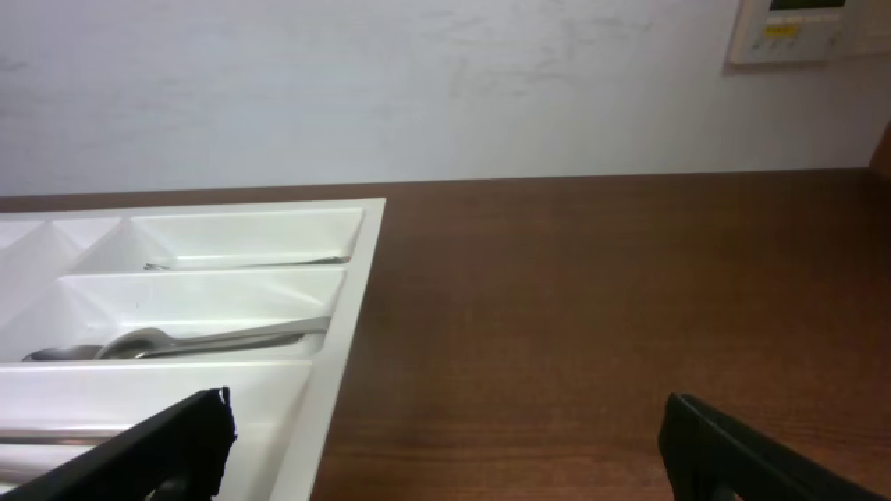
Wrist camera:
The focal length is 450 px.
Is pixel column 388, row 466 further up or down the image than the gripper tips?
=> down
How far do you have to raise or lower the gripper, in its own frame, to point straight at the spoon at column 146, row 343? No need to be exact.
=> down by 0.15 meters
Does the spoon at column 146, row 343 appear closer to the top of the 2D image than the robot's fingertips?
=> yes
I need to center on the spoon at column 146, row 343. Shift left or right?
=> left
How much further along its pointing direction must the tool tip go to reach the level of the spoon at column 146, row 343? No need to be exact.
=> 0.23 meters
